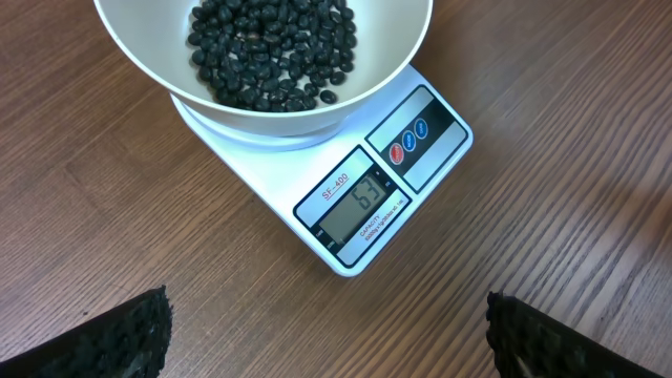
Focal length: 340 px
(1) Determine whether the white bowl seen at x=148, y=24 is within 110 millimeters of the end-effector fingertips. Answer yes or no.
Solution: no
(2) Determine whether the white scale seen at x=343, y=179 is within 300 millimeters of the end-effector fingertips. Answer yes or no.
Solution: yes
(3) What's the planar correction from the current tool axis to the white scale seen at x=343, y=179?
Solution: 5 millimeters to the right; 24 millimeters down
